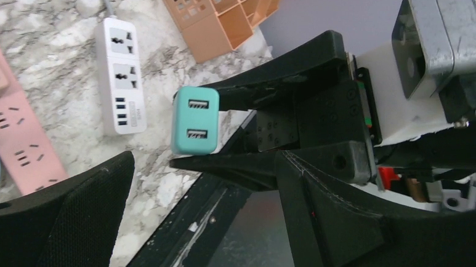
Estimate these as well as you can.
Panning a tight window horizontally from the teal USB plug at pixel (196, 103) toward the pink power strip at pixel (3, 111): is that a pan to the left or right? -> left
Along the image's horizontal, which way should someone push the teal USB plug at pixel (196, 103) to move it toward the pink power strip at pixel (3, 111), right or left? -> left
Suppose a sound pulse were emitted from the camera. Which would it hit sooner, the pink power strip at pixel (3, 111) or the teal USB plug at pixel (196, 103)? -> the teal USB plug
